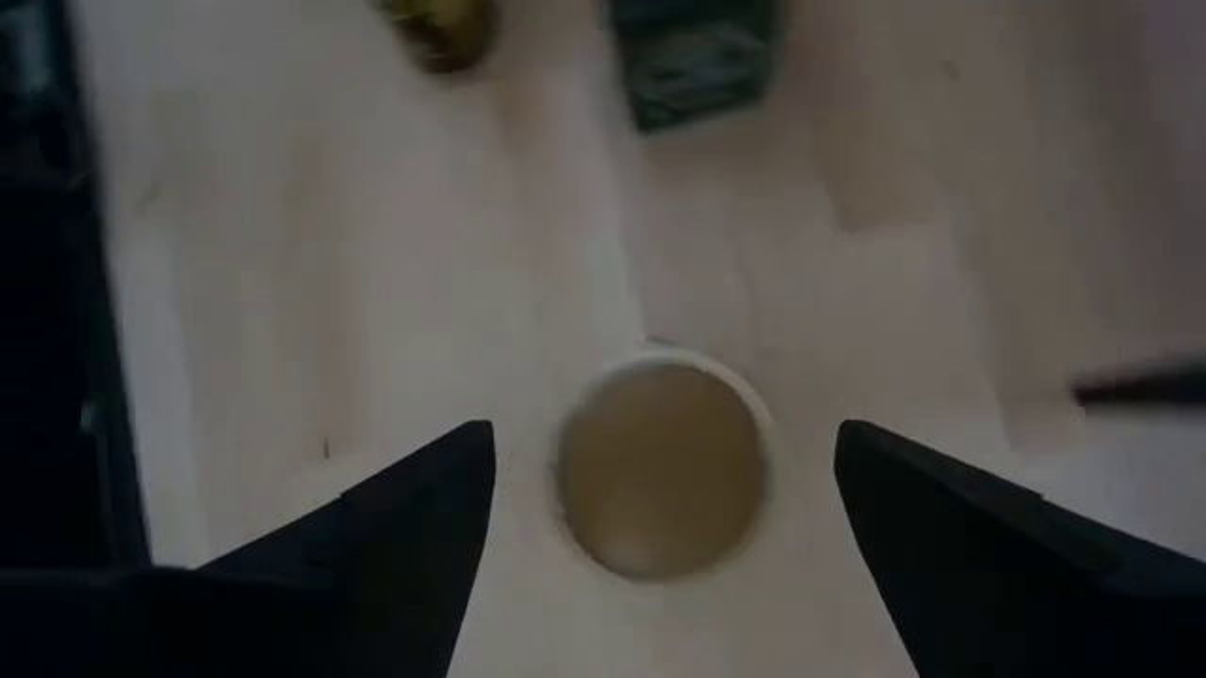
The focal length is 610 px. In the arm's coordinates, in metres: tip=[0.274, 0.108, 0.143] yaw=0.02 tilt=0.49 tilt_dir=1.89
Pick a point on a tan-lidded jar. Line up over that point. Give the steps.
Tan-lidded jar: at (664, 464)
Going straight down, the gripper lands at: (675, 437)
Gap right in the picture ≈ -0.002 m
Gap up in the picture ≈ -0.007 m
Picture right, in the arm's axes = (cos(yaw), sin(yaw)) = (cos(0.02), sin(0.02)) = (1.000, 0.020)
Picture up, in the arm's axes = (-sin(yaw), cos(yaw)) = (-0.020, 1.000)
Move = gap right × picture right + gap up × picture up = -0.002 × (1.000, 0.020) + (-0.007) × (-0.020, 1.000) = (-0.002, -0.007) m
Goal = tip + move = (0.274, 0.108) + (-0.002, -0.007) = (0.272, 0.101) m
Distance to move = √((-0.002)² + (-0.007)²) = 0.007 m
Lined up before the move (within 0.02 m)? 0.007 < 0.02, so yes
